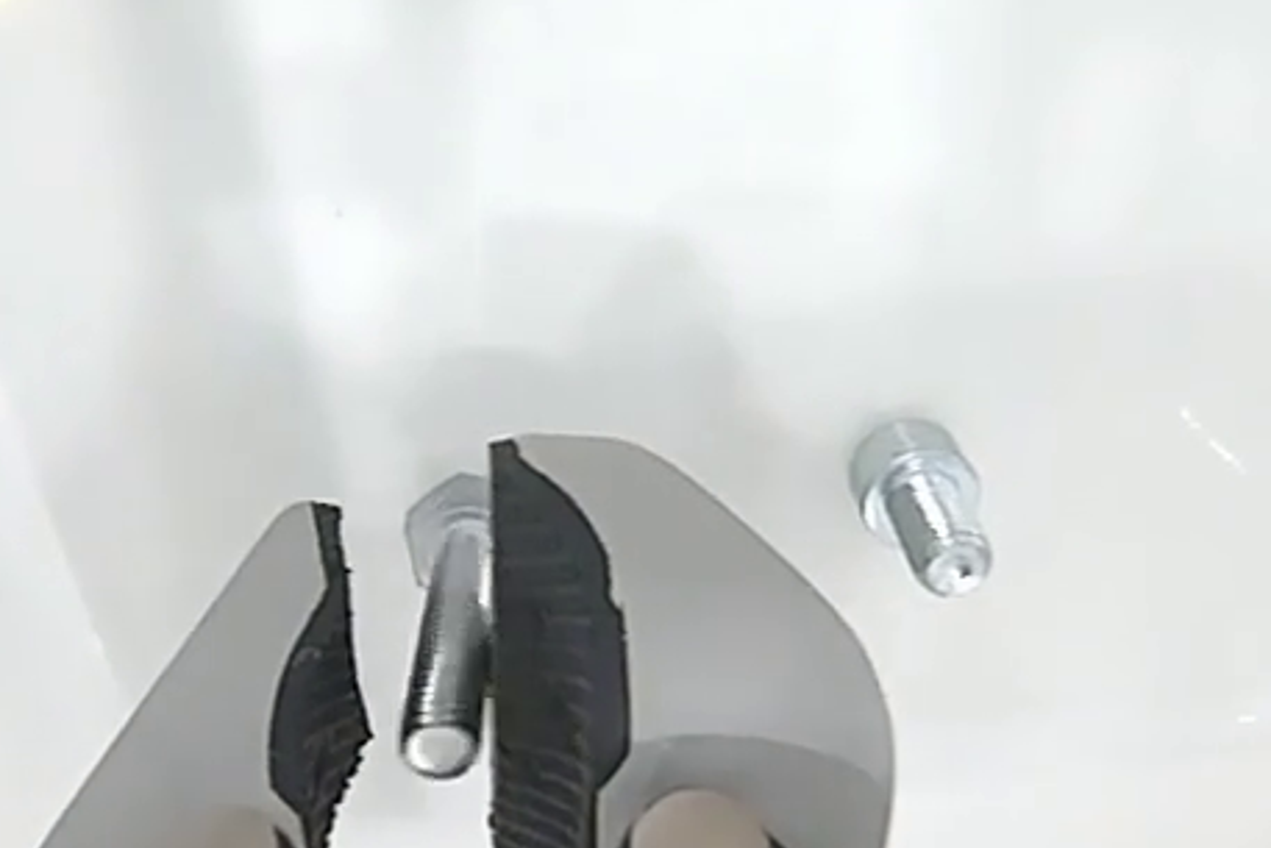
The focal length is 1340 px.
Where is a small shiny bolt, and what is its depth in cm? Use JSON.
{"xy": [913, 490], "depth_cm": 14.2}
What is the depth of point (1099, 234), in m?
0.135
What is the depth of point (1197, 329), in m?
0.140
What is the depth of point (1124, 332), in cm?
14.1
